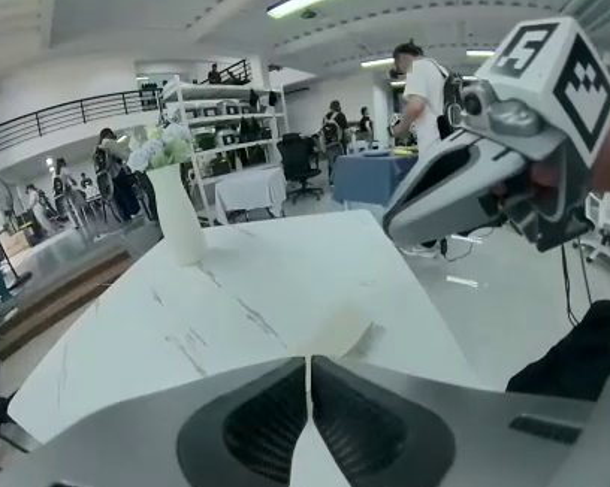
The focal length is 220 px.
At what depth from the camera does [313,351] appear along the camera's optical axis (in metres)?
0.260

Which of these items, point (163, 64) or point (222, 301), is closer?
point (222, 301)

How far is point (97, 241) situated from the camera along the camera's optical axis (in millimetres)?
2493

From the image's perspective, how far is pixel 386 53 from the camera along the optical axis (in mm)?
4259

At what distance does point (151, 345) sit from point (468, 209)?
43.3cm

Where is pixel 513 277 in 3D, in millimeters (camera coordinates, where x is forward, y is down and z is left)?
(1400, 256, -1667)

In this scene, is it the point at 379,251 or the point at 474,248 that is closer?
the point at 379,251

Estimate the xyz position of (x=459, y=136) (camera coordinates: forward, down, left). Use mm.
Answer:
(159, -92, -130)

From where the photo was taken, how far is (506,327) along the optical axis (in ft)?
3.407

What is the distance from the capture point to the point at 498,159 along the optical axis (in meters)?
0.114

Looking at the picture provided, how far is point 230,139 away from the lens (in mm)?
3216

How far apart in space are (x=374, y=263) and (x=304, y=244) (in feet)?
0.607

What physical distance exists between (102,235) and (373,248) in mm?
3820

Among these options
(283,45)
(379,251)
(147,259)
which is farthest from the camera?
(283,45)

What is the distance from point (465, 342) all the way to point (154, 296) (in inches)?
56.30

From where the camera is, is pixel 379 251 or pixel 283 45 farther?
pixel 283 45

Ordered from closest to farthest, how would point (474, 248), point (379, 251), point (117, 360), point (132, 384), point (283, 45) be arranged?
point (132, 384) → point (117, 360) → point (379, 251) → point (474, 248) → point (283, 45)

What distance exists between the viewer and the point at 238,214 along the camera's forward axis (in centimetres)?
285.2

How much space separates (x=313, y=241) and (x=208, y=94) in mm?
3476

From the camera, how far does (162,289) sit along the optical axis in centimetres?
44.4

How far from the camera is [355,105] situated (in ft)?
16.452

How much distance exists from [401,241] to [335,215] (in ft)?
1.808

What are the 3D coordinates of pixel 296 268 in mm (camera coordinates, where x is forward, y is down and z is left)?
(458, 51, 17)
